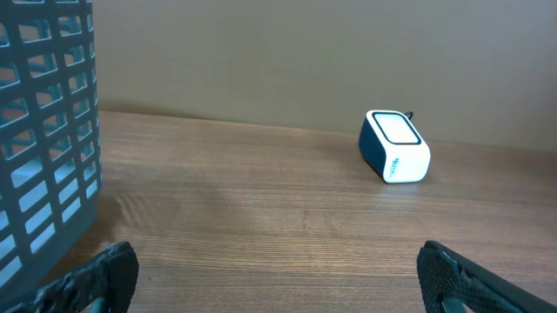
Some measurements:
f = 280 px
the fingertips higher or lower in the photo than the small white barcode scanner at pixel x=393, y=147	lower
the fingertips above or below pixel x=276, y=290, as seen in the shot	above
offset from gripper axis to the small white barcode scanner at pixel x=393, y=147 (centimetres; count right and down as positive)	[18.5, 11.5]
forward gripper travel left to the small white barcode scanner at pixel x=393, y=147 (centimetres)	34.6
